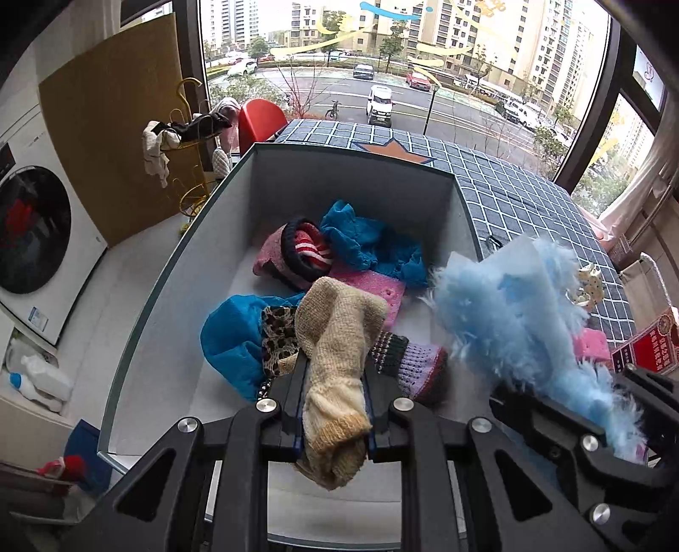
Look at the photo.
Which wording, closer to or farther from, turns 'the pink sponge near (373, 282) is ___ the lens than the beige knitted sock near (338, 319)' into a correct statement? Format: JSON
=> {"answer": "farther from"}
First claim: the pink sponge is not nearer the camera than the beige knitted sock near (338, 319). Second claim: the beige knitted sock near (338, 319) is not nearer the camera than the pink sponge. Which is mistaken, the first claim or the second claim? Format: JSON
=> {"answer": "the second claim"}
